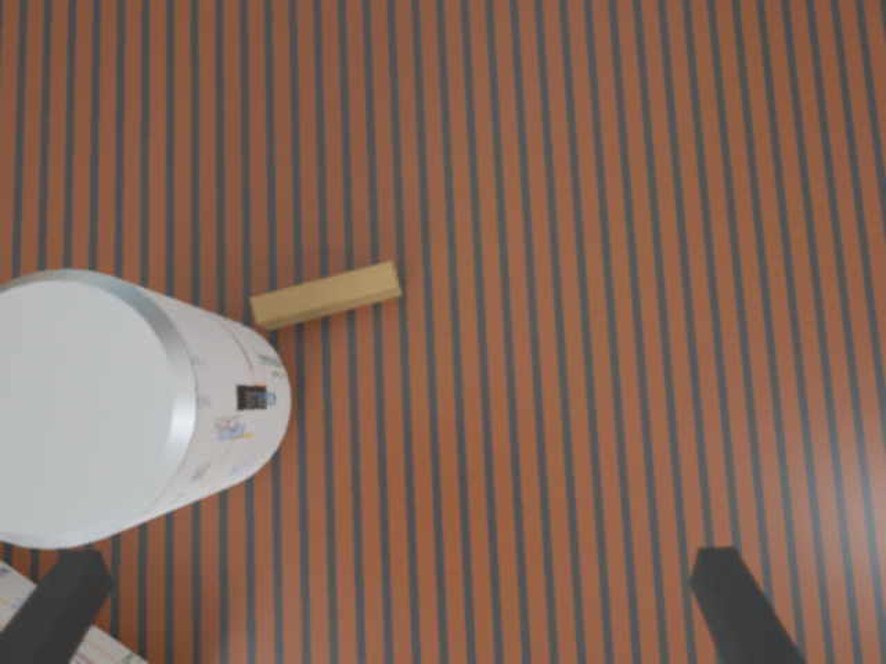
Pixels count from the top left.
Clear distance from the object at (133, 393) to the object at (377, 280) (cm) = 0.4 centimetres
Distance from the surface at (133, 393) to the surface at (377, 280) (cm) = 11.2 centimetres
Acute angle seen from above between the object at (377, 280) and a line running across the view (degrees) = 15 degrees
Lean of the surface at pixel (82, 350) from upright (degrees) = 90 degrees
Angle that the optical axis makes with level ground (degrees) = 84 degrees
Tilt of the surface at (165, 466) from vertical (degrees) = 46 degrees
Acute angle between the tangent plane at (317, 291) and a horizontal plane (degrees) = 0 degrees
